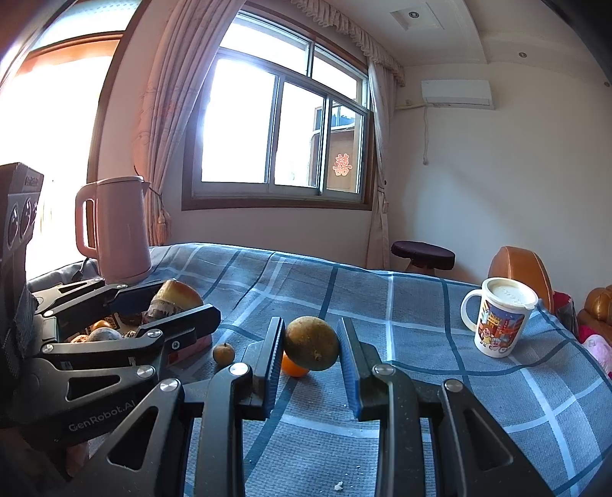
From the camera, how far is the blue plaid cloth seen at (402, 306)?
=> Maybe 35.7 cm.
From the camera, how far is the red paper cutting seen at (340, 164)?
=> Maybe 202.9 cm.
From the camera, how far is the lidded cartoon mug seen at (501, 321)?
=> Maybe 22.6 cm.
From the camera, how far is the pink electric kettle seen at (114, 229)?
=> Maybe 36.1 cm.
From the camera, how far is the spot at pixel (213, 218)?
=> Maybe 123.4 cm.
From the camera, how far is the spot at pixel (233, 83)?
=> Maybe 111.2 cm.
